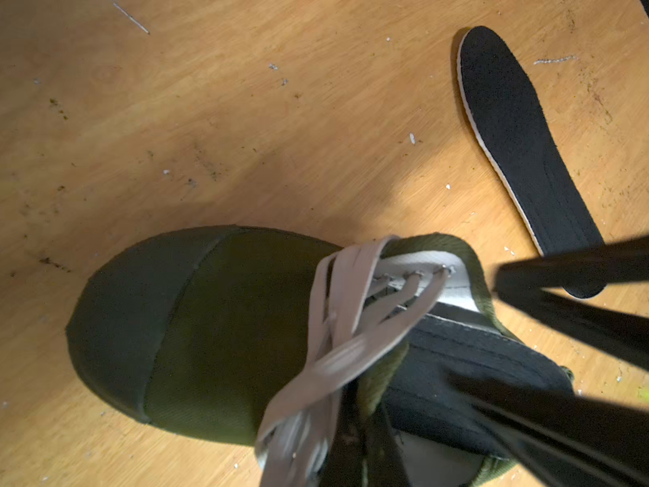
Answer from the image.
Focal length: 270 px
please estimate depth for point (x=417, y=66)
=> roughly 210 mm
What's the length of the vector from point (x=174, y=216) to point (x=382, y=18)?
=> roughly 200 mm
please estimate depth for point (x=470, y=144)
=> roughly 216 mm
